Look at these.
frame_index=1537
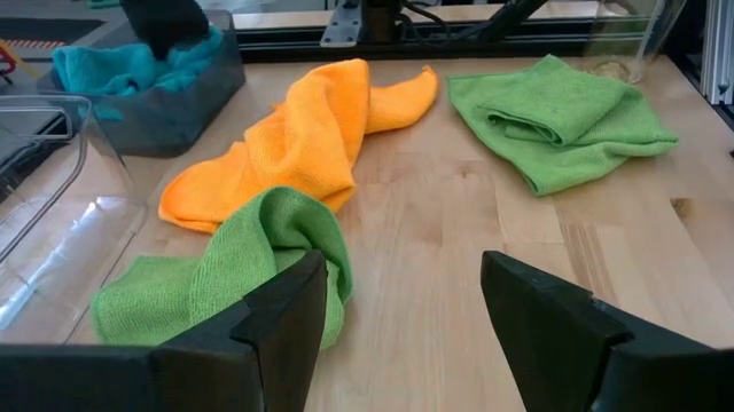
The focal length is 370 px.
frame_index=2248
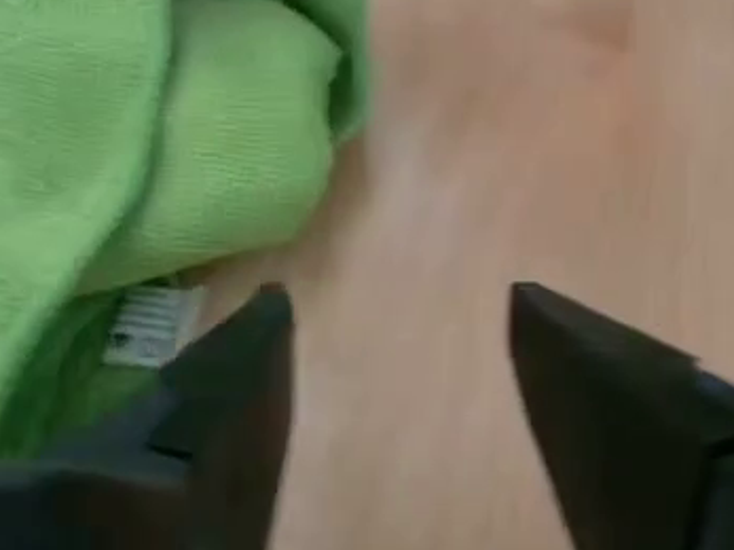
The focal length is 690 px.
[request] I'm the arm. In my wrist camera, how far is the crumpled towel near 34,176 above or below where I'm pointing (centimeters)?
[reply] up by 1.1
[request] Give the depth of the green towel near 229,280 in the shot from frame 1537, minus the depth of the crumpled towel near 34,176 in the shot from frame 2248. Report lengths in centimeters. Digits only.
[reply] 7.9
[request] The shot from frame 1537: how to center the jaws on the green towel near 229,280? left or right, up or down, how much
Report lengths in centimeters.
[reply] left by 9.6 and down by 6.2
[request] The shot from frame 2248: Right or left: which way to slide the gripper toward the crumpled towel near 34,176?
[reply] left
